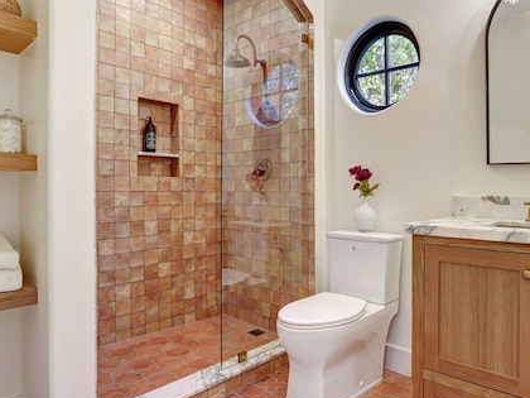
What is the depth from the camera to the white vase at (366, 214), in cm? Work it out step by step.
Opposite edges: (365, 197), (365, 232)
Physical size parallel to the image plane: about 20.5 cm
Apparent size = 232 - 197 = 35 px
Focal length: about 400 px
Distance = focal length * physical size / apparent size = 400 * 20.5 / 35 = 234.3 cm
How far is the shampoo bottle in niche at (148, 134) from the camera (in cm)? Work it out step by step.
Opposite edges: (149, 116), (149, 152)
Physical size parallel to the image plane: about 25.9 cm
Apparent size = 152 - 116 = 36 px
Distance = focal length * physical size / apparent size = 400 * 25.9 / 36 = 287.8 cm
